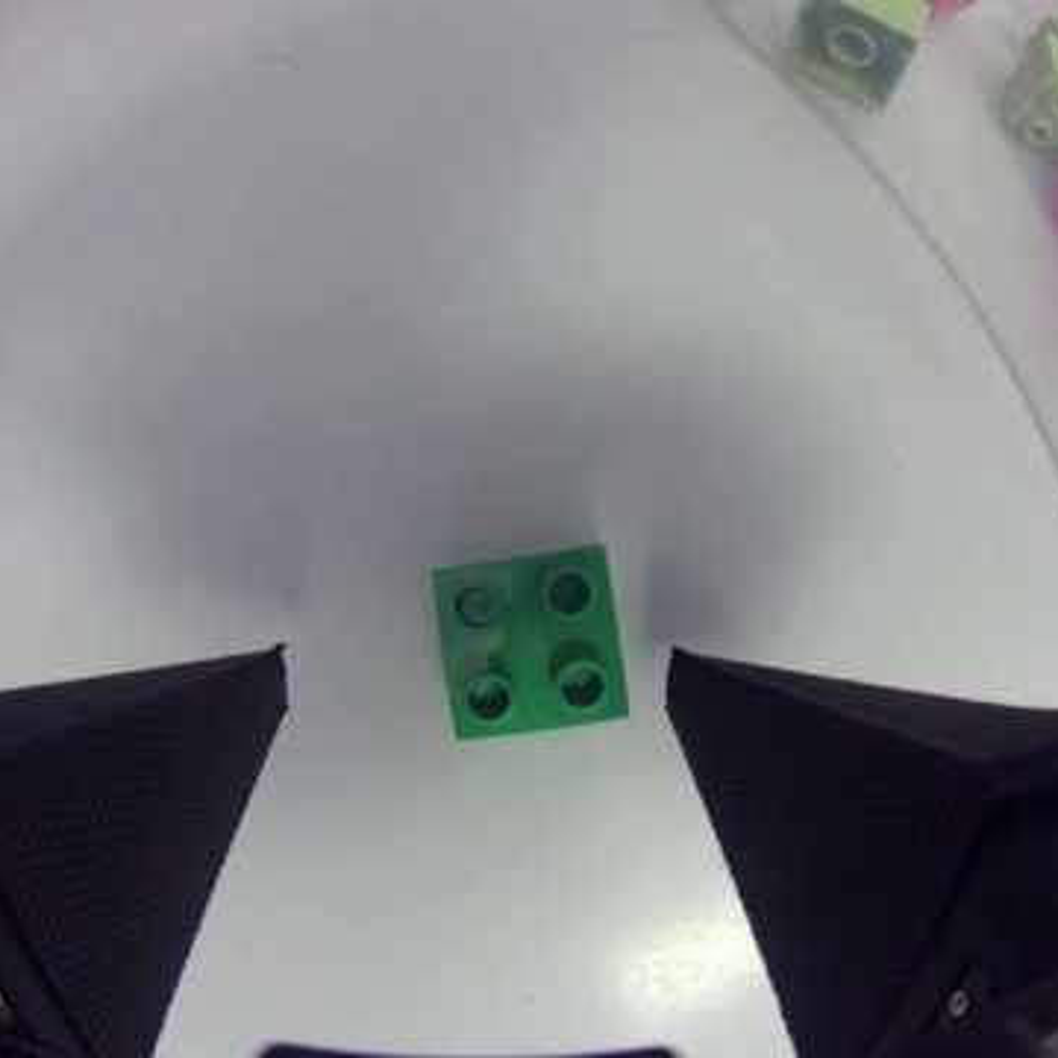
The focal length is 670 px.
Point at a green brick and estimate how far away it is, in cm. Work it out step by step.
Position in the image: (530, 645)
Edge pixels: (443, 655), (617, 630)
Size in pixels = √((617 - 443)² + (655 - 630)²) = 176 px
Actual size ≈ 3.1 cm
Depth = focal length × actual size / size in pixels = 670 × 3.1 / 176 = 11.8 cm
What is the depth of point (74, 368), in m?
0.16
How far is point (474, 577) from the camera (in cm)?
11.7
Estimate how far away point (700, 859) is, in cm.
12.1
